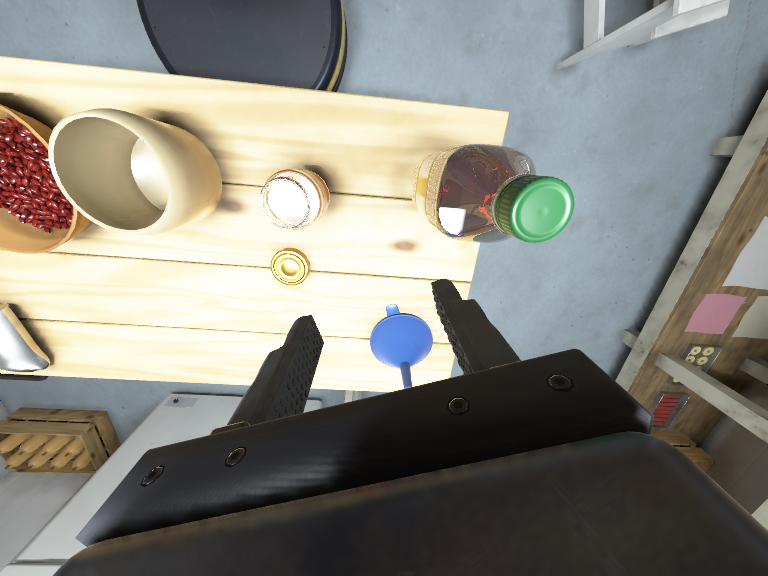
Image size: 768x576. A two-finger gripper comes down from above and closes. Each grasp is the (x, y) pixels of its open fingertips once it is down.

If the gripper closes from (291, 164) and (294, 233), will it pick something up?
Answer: Yes

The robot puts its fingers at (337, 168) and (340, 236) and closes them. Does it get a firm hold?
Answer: No

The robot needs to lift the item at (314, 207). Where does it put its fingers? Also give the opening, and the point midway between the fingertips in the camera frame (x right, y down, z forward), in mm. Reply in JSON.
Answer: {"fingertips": [[285, 163], [307, 232]], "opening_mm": 82, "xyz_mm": [-107, -108, 339]}

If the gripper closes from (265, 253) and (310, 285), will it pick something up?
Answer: Yes

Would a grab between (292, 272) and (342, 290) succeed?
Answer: No

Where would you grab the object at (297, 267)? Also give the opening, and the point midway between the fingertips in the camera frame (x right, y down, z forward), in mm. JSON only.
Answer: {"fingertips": [[270, 249], [311, 281]], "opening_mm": 80, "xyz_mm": [-149, -36, 445]}

